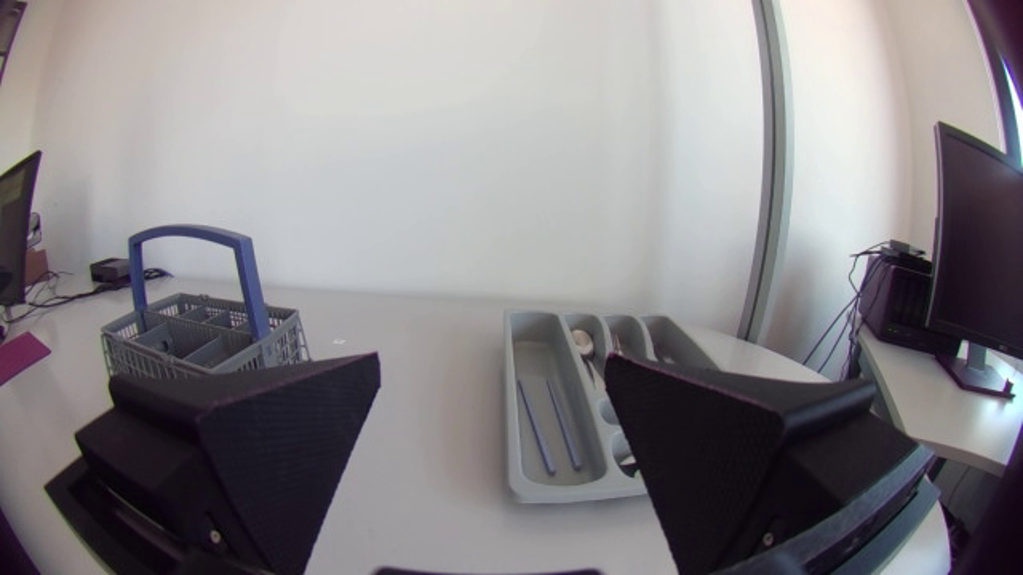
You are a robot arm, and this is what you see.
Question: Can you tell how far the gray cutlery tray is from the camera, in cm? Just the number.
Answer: 34.1

